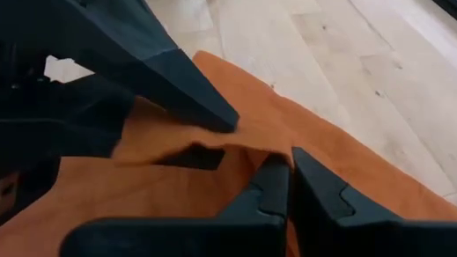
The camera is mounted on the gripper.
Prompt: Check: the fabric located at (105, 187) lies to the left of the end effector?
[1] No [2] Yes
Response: 2

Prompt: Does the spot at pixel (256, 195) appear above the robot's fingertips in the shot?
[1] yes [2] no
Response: 2

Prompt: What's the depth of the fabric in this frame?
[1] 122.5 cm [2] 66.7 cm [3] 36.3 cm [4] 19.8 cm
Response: 4

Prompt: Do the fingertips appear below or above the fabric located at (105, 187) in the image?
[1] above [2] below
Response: 1

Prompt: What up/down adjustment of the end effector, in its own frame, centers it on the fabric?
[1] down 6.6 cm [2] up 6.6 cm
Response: 1

